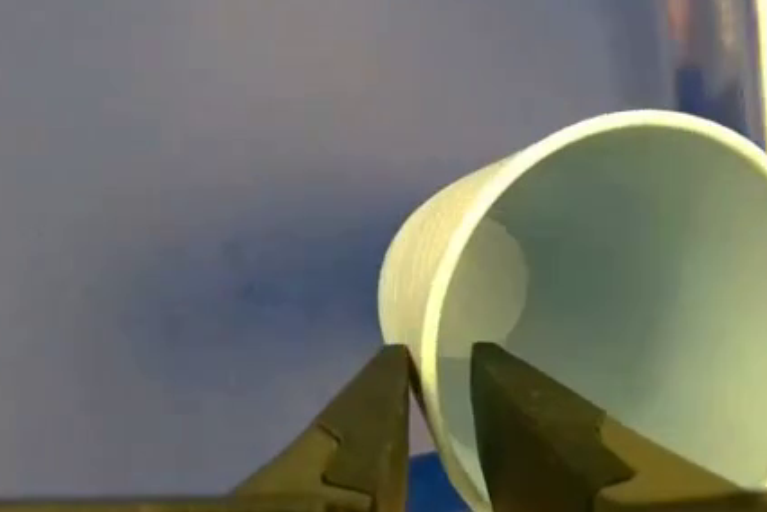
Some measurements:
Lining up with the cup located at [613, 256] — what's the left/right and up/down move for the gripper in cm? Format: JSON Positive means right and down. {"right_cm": 4.4, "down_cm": -1.0}
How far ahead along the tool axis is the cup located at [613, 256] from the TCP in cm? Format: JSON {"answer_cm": 4.1}
